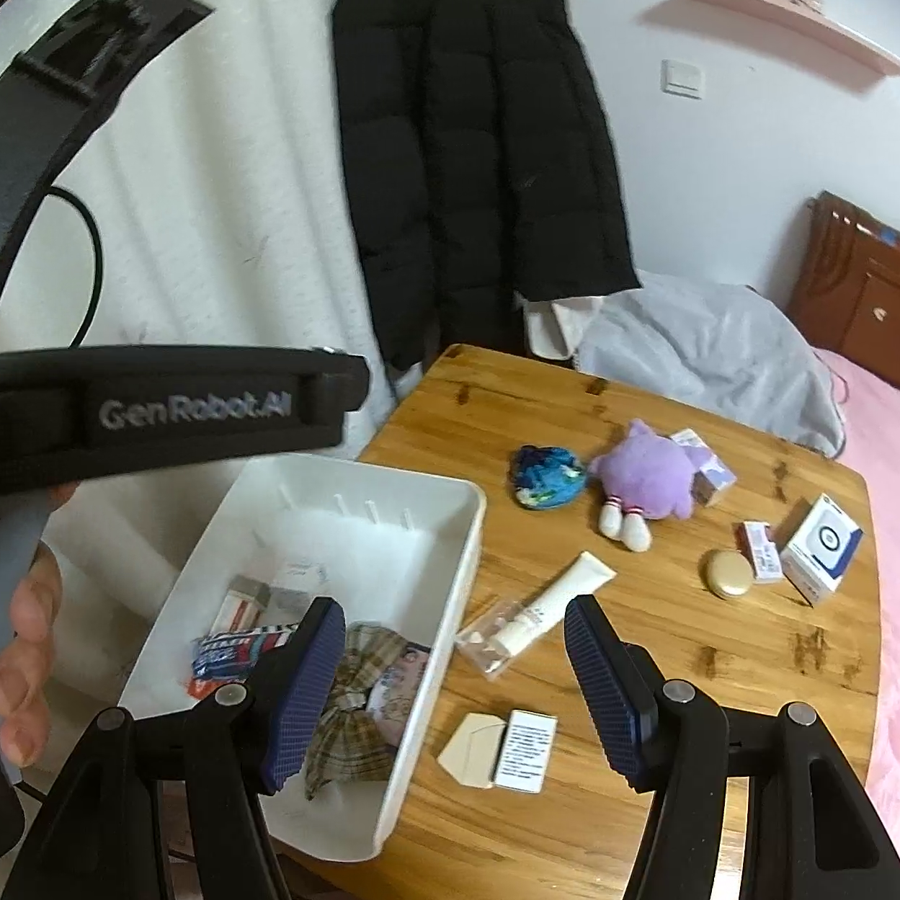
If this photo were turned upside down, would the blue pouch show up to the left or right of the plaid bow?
Left
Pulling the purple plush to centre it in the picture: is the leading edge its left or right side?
Left
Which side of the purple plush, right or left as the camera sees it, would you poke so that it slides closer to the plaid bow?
Right
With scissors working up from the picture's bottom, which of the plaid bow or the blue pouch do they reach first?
The plaid bow
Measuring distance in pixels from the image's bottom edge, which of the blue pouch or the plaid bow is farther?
The blue pouch
